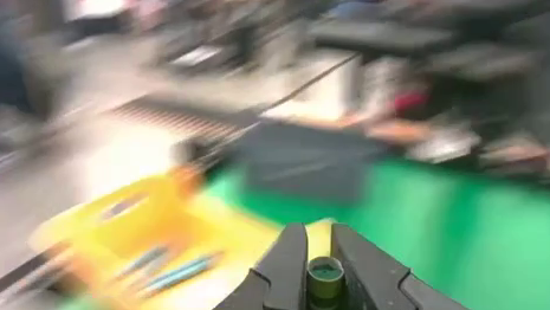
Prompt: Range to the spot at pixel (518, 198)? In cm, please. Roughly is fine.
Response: Maybe 53 cm.

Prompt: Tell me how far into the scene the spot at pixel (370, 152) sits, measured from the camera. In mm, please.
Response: Maybe 470 mm.

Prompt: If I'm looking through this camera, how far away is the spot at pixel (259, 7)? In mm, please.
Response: Around 3967 mm.

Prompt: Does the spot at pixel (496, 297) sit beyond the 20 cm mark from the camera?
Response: Yes

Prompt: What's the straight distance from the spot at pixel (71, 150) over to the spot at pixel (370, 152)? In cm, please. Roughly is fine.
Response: Just about 260 cm.

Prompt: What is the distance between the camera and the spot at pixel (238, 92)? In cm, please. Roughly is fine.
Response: I'd say 383 cm.

